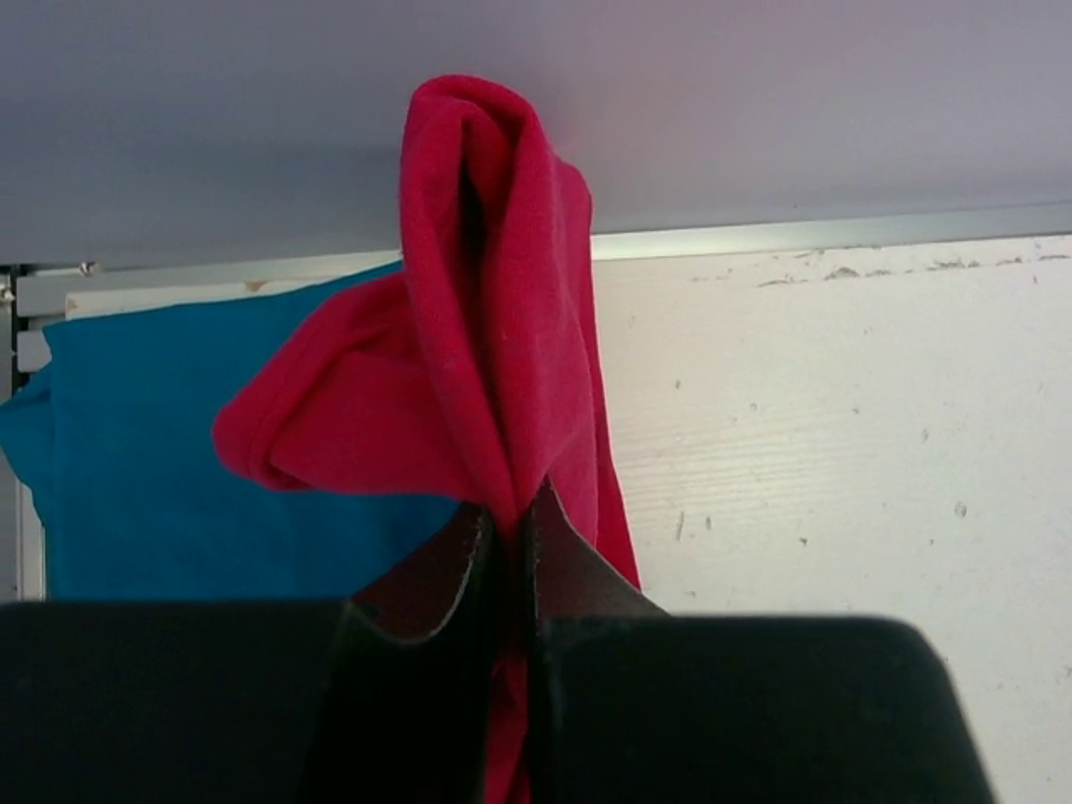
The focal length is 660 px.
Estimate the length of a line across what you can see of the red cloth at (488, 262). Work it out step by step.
Physical span ~ 8.9 cm
Edge pixels: (429, 491), (530, 106)
Span in pixels = sqrt((530 - 429)**2 + (491 - 106)**2) = 398 px
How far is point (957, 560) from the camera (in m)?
0.365
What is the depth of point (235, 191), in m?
0.273
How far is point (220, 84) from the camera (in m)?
0.207
